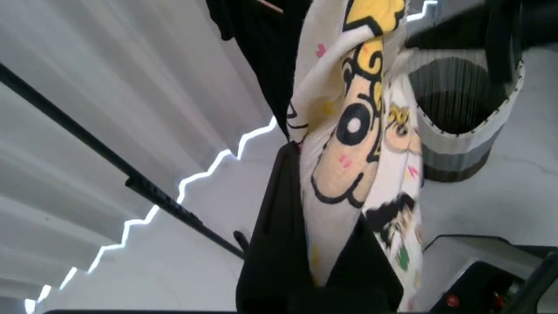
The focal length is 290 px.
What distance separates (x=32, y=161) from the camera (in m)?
1.043

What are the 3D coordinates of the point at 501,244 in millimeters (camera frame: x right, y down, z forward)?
(602, 226, 750)

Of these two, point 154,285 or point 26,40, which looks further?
point 154,285

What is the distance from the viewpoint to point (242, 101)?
1.441m

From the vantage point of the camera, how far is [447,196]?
1107 mm

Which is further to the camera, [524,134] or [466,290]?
[524,134]

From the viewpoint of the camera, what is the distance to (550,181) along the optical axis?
103.0 cm

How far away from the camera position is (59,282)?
140.8 centimetres

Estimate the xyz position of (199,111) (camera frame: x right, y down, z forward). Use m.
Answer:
(-0.367, -0.230, 1.328)

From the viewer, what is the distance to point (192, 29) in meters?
1.102

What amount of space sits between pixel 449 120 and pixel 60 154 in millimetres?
1608

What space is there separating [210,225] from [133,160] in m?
0.464

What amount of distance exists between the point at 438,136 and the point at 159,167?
119.9 cm

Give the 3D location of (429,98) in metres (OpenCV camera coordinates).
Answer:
(0.664, -0.271, 1.223)

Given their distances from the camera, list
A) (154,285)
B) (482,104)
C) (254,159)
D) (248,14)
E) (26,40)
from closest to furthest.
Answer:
(248,14), (26,40), (482,104), (154,285), (254,159)

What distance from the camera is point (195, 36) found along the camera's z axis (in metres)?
1.126

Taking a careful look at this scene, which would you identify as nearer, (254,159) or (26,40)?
(26,40)

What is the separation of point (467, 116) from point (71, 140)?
1.582m

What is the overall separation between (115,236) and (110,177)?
0.365 meters

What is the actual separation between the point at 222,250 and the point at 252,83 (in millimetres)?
807

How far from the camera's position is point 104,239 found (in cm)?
139.6

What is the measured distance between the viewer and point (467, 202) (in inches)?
42.12

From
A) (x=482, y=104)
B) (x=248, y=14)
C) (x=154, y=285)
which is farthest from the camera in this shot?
(x=154, y=285)
